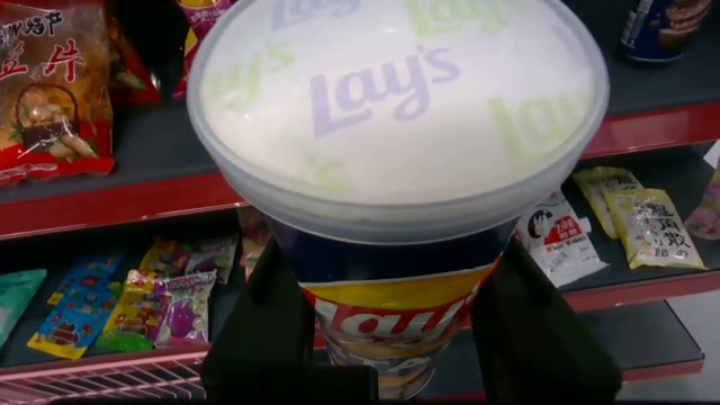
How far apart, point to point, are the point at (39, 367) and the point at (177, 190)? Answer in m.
0.62 m
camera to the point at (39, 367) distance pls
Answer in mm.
689 mm
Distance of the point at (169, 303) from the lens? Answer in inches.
28 in
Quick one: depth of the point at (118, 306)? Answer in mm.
747 mm
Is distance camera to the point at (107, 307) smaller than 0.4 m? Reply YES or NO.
NO
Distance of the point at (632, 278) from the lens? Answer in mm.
692 mm
